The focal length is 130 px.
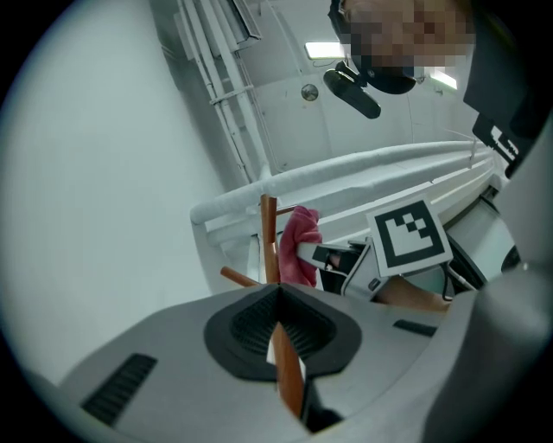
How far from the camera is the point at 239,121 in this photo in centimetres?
107.3

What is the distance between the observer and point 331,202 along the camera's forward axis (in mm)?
696

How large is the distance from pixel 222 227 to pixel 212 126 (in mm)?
1191

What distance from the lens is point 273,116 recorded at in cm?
125.1

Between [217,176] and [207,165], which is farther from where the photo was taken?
[217,176]

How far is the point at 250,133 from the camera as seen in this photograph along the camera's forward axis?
99.7cm

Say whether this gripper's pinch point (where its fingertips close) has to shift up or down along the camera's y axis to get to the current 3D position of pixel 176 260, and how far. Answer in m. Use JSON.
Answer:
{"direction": "down", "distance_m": 0.120}

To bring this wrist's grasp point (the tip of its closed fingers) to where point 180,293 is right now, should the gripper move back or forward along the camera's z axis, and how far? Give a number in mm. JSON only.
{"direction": "forward", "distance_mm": 350}

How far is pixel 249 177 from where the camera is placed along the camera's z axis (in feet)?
3.983

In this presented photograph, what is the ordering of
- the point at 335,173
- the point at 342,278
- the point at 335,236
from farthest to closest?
the point at 335,236 > the point at 335,173 > the point at 342,278

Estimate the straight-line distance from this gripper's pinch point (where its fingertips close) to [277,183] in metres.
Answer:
0.569

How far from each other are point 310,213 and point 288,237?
59mm

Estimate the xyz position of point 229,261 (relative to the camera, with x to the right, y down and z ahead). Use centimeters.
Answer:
(-36.7, 29.8, 94.4)

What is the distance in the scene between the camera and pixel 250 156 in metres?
1.247

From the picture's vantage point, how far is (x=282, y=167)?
163.2cm

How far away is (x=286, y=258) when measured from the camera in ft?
0.658

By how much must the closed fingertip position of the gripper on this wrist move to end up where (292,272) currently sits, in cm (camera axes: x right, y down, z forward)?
(1.5, 2.0, 7.7)

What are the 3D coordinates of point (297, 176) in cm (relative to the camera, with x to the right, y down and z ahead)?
(10.0, -22.5, 61.0)

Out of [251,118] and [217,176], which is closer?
[251,118]

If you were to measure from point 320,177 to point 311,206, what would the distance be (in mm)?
169

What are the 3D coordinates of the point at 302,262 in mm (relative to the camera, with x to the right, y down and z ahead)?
(39, 61, 192)

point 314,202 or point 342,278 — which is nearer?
point 342,278

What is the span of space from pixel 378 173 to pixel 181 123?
1.818 metres

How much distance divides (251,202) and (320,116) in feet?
4.877

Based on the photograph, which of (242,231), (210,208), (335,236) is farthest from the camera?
(335,236)

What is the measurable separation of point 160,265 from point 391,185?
129.1 centimetres

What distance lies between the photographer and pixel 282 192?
64.5 centimetres
